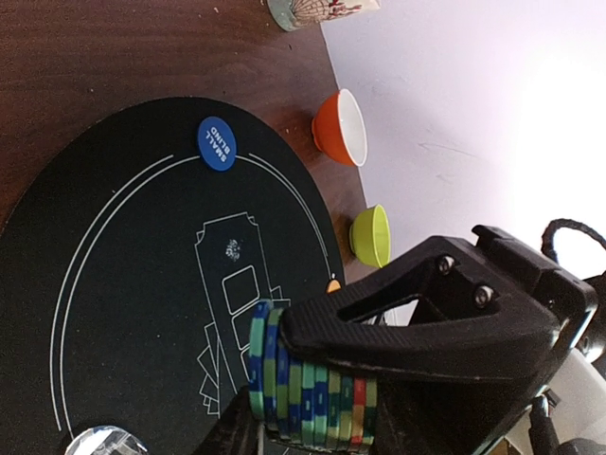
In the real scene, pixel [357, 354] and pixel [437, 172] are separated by 62.1 centimetres, point to point.
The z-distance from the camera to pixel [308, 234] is 40.5 centimetres.
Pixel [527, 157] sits 53.1 centimetres from the camera.
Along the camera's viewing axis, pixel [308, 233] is 40.5 centimetres out.
